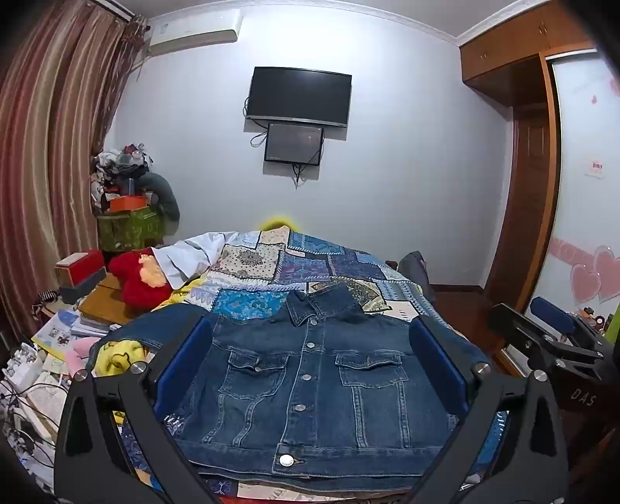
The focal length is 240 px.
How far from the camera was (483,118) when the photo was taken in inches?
61.52

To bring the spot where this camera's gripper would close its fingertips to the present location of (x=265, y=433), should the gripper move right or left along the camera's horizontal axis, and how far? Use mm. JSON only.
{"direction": "left", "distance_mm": 62}

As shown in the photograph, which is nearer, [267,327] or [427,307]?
[267,327]

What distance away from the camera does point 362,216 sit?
5.975 feet

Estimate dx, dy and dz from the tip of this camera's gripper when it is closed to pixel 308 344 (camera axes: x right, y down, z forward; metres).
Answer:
(-0.005, 0.169, 0.358)

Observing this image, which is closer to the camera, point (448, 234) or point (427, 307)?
point (427, 307)

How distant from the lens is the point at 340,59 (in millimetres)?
1412

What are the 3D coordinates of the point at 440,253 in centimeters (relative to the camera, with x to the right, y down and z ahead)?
(118.1, 3.1, 194.8)

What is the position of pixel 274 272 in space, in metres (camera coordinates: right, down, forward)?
(-0.132, 0.082, 0.870)

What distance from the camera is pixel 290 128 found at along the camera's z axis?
1.527m

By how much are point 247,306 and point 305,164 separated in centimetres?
124.6

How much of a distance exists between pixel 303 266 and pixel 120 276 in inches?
27.04

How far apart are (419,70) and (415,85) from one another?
0.584ft

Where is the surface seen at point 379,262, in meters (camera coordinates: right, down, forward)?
(0.304, 0.056, 1.020)

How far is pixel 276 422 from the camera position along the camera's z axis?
0.869 feet

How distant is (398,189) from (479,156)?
95.4 centimetres

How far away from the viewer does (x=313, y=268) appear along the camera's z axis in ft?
3.044

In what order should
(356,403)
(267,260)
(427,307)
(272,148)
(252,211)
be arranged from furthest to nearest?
(252,211) > (272,148) > (267,260) > (427,307) > (356,403)

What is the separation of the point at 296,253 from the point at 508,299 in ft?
6.718

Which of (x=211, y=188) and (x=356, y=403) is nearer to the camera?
(x=356, y=403)

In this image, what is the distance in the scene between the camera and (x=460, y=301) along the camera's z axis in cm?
189.6

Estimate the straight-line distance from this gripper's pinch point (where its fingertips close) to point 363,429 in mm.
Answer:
234

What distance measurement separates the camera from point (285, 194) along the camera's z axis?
174.5 cm

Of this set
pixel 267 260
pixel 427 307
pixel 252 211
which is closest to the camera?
pixel 427 307

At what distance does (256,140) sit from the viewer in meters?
1.605

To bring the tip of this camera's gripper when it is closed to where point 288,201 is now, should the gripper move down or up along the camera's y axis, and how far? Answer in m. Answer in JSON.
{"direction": "up", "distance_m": 0.402}

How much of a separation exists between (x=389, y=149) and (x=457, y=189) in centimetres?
73.7
